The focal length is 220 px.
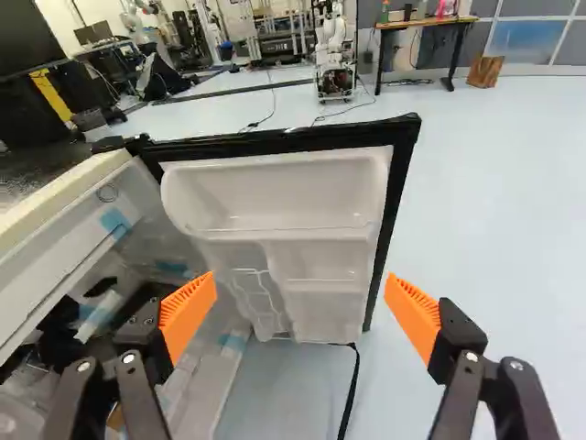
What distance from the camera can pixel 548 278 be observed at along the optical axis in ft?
3.158

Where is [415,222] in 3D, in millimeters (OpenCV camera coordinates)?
(667, -46, 1288)

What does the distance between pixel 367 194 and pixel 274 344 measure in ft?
2.443

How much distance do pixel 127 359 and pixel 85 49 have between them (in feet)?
23.643

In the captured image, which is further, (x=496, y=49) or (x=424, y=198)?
(x=496, y=49)

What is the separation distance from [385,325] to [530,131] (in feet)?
7.649

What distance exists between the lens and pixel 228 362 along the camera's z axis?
0.805 metres

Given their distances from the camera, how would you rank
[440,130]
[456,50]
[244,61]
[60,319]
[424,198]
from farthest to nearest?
[244,61] > [456,50] > [440,130] > [424,198] > [60,319]

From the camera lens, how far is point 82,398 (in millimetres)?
84

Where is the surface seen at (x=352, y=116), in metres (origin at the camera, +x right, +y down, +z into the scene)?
(0.583, -1.328, 2.550)

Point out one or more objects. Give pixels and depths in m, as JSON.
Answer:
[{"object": "door", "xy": [330, 316], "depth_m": 0.692}]

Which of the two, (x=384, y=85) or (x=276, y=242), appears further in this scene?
(x=384, y=85)

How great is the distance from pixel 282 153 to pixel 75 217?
37.8 cm

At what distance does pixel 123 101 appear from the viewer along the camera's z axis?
462.3 cm

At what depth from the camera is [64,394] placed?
0.276ft

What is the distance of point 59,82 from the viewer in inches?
114.79

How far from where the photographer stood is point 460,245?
1.141 metres

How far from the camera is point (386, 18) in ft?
8.666
